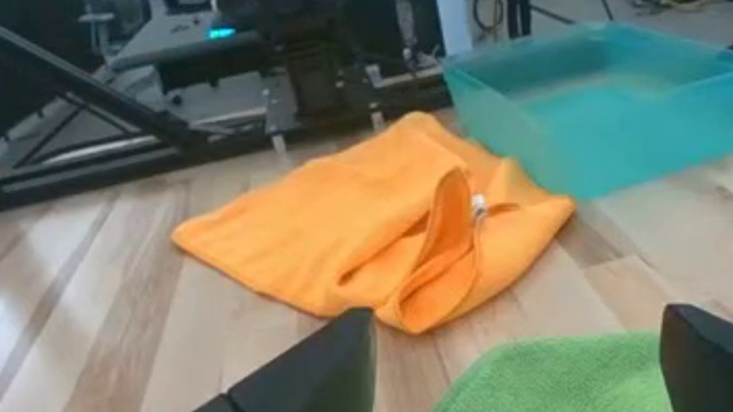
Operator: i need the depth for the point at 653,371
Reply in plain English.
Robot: That's 28.5 cm.
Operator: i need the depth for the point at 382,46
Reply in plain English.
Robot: That's 101.9 cm.
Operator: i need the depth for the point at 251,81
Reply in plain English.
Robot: That's 107.2 cm.
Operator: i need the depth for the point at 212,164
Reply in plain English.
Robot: That's 73.8 cm.
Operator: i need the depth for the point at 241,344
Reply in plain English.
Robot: That's 41.5 cm.
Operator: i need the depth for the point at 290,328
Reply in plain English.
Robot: That's 41.9 cm.
